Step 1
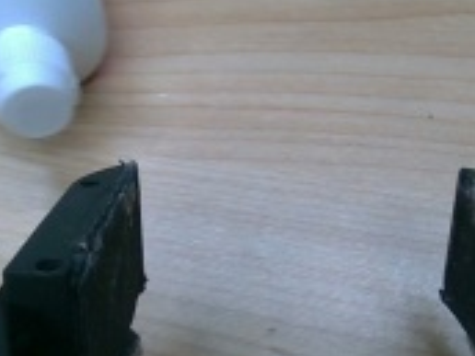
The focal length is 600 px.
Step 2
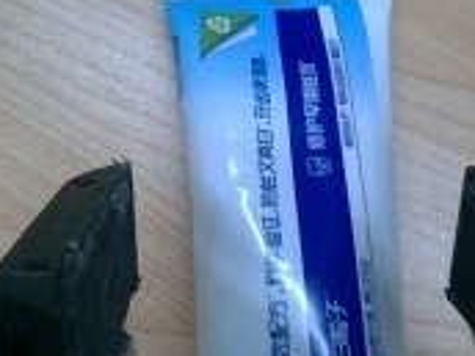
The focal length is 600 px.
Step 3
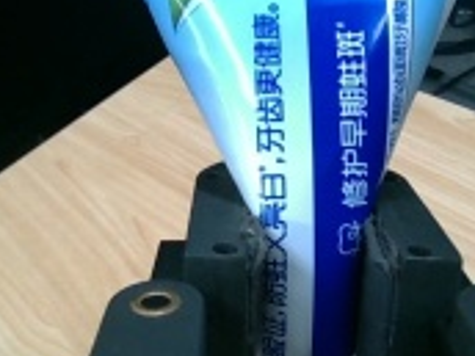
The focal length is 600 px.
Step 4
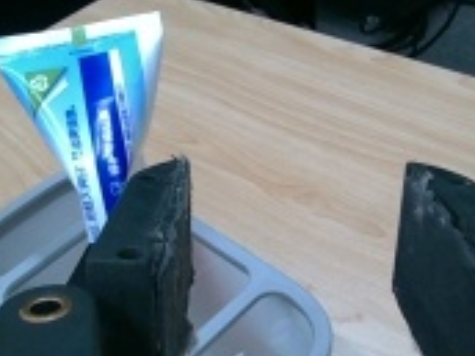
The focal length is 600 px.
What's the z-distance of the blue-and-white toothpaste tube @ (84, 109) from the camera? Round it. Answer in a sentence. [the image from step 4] Measured from the camera, the blue-and-white toothpaste tube @ (84, 109) is 20 centimeters away.
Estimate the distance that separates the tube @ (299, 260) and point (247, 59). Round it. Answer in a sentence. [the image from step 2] Going straight from the tube @ (299, 260) to point (247, 59) covers 5 centimeters.
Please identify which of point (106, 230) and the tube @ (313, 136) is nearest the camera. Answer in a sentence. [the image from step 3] Of point (106, 230) and the tube @ (313, 136), the shallower in depth is the tube @ (313, 136).
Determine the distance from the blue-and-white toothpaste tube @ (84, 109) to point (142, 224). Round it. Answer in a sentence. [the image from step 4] The distance of the blue-and-white toothpaste tube @ (84, 109) from point (142, 224) is about 13 centimeters.
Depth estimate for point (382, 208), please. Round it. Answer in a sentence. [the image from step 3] From the lens, point (382, 208) is about 9 centimeters away.
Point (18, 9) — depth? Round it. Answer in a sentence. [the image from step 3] Point (18, 9) has a depth from the camera of 77 centimeters.
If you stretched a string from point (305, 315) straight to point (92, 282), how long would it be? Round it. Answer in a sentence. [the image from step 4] From point (305, 315) to point (92, 282) it is 13 centimeters.
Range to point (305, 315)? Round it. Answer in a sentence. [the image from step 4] The estimated depth of point (305, 315) from the camera is 20 centimeters.
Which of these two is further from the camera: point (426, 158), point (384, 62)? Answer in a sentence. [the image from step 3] Between point (426, 158) and point (384, 62), the one lying at greater depth is point (426, 158).
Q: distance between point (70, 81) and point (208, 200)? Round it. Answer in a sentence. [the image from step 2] distance from point (70, 81) to point (208, 200) is roughly 5 centimeters
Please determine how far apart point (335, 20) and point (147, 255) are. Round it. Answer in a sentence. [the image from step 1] The distance of point (335, 20) from point (147, 255) is about 8 centimeters.
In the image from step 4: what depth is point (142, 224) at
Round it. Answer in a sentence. The z-distance from the camera to point (142, 224) is 8 centimeters.
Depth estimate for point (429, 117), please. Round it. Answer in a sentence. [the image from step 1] Measured from the camera, point (429, 117) is 14 centimeters away.
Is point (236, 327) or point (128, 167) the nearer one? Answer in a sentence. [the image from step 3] Looking at point (236, 327) and point (128, 167), the camera sits closer to point (236, 327).
